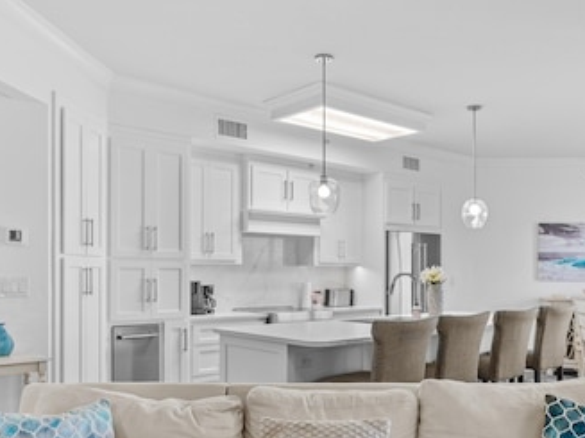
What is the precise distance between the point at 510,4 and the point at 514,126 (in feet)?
9.49

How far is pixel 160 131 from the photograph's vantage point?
5250 mm

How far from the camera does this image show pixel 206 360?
5.44 metres

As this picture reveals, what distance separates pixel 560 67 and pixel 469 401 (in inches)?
114

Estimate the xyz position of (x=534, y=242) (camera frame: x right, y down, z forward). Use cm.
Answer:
(296, 28, 761)

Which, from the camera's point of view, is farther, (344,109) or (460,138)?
(460,138)

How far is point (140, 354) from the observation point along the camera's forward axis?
5021 millimetres

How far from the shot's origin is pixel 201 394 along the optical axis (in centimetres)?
254

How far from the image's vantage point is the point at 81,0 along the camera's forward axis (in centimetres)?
364

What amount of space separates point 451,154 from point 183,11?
4.50 metres

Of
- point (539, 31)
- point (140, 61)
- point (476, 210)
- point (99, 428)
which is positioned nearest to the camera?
point (99, 428)

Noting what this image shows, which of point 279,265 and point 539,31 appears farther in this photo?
point 279,265

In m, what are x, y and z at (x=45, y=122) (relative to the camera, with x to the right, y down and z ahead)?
(-1.49, -0.58, 4.19)

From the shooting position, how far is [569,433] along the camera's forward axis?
6.75 feet

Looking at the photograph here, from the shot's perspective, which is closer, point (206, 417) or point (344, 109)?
point (206, 417)

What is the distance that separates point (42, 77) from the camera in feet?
13.5

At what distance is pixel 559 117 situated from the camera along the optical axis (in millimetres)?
5655

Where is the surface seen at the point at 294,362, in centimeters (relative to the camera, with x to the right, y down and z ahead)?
(1, 83, 366)

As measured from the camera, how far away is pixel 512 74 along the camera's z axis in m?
4.52

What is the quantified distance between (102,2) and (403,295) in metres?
4.58

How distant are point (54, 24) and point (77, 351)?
204 centimetres

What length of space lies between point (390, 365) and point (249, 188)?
285 centimetres

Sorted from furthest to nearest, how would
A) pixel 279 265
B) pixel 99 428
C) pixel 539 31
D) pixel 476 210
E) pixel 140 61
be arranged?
pixel 279 265 > pixel 476 210 > pixel 140 61 > pixel 539 31 > pixel 99 428
